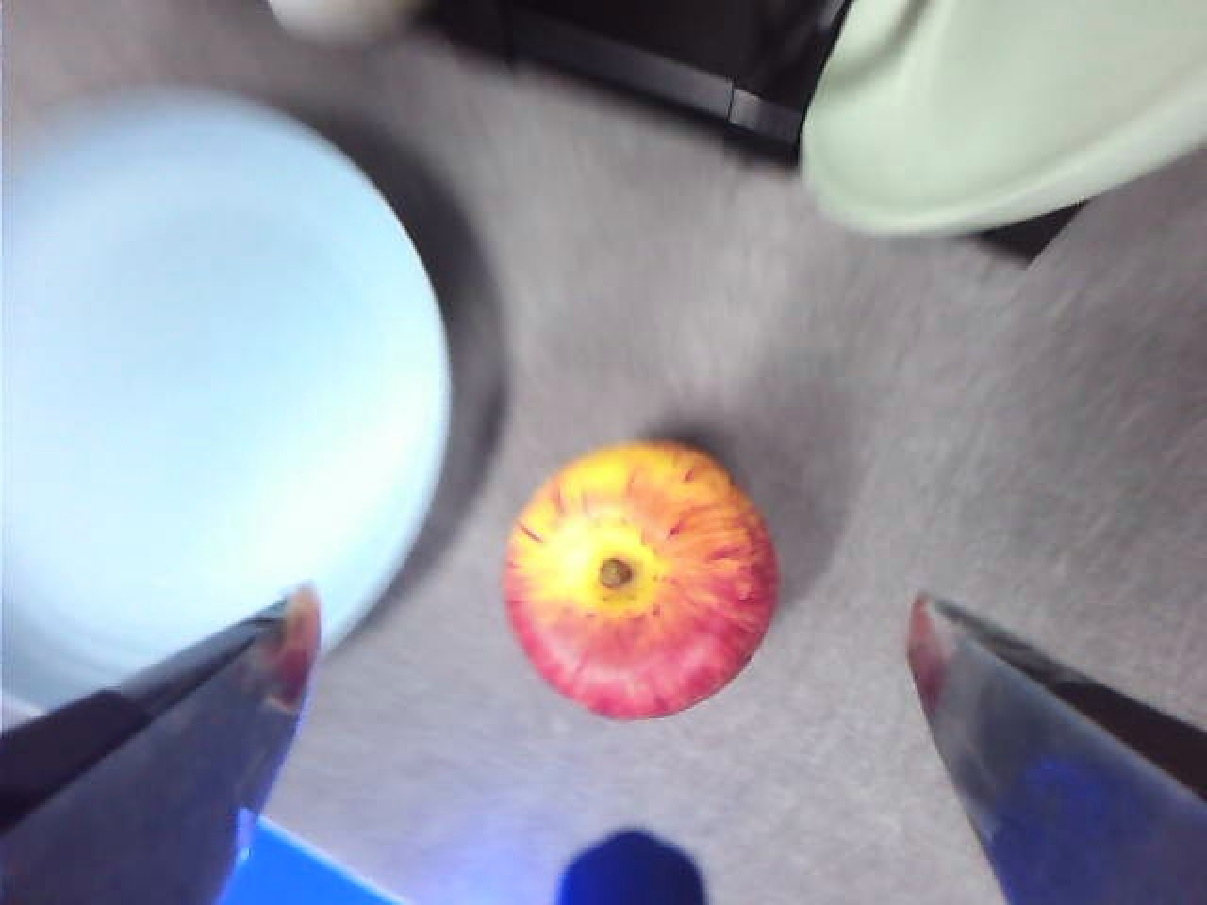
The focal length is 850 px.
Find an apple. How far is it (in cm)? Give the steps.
Position in the image: (644, 575)
Edge pixels: (558, 471), (720, 687)
Apparent span = √((720 − 558)² + (687 − 471)²) = 270 px
Physical span ≈ 6.6 cm
Depth = focal length × physical span / apparent span = 850 × 6.6 / 270 = 20.8 cm
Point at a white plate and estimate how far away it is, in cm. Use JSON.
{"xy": [229, 357], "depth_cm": 29.2}
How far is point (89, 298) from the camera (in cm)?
30.4
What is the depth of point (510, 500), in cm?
27.5
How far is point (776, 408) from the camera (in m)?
0.265
